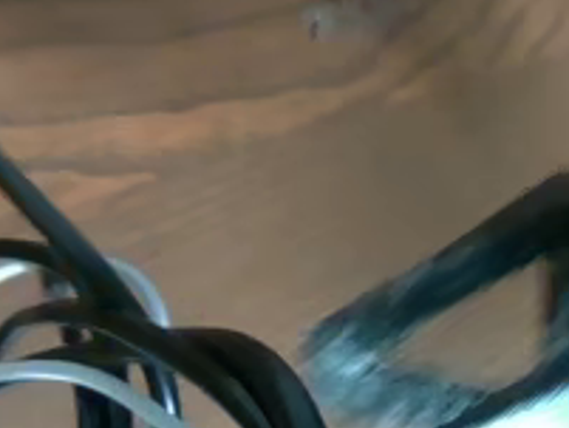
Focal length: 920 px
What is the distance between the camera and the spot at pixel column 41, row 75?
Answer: Maybe 312 millimetres.
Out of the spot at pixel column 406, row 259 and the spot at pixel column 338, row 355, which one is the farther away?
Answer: The spot at pixel column 406, row 259 is the farther one.
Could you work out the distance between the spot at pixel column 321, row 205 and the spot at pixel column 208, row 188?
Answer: I get 65 millimetres.
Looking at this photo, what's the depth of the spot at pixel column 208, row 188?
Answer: About 359 millimetres.
